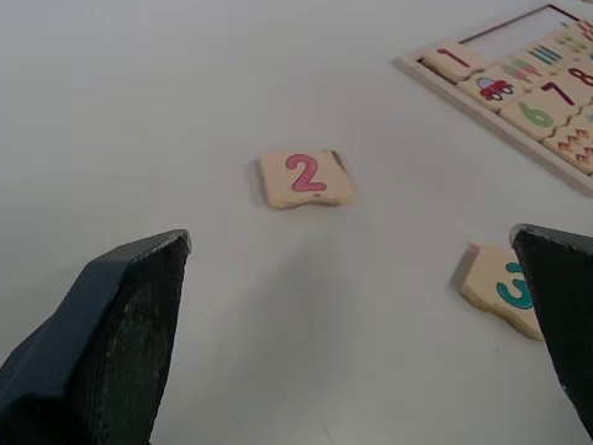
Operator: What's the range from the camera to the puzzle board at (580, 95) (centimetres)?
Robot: 28.8
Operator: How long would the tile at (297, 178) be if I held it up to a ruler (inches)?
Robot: 1.4
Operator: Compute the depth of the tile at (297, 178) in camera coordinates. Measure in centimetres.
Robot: 19.5
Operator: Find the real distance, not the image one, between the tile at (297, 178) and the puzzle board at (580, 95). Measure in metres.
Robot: 0.198
